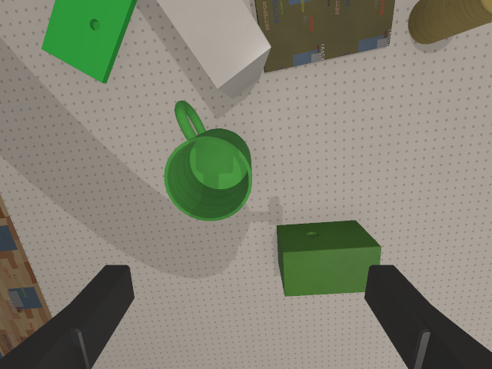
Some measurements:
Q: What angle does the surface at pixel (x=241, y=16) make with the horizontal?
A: 0°
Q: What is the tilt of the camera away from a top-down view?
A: 17°
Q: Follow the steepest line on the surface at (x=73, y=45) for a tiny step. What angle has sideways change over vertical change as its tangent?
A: 90°
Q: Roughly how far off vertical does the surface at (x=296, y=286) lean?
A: 90°
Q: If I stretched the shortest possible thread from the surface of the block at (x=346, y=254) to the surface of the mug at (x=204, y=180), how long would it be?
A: 7.7 cm
